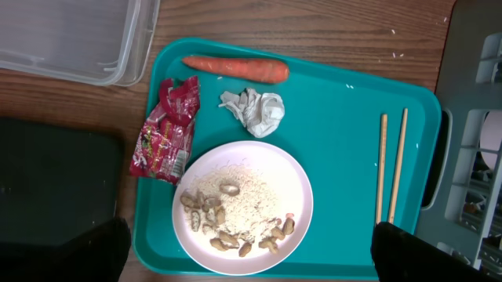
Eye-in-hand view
Query: Quick one: tapping the red wrapper to move it nearer the tissue. right or left side, as seen in the image?
Result: left
Query: If the photo were read like a map with north at the top, which of the red wrapper or the carrot would be further south?
Result: the red wrapper
Query: If a level laser beam moves downward across the image from its top, which of the red wrapper or the carrot does it cross first?
Result: the carrot
Query: Which edge should a side-to-side scan start from, right or left, if the red wrapper is meant to come after the tissue?
Result: right
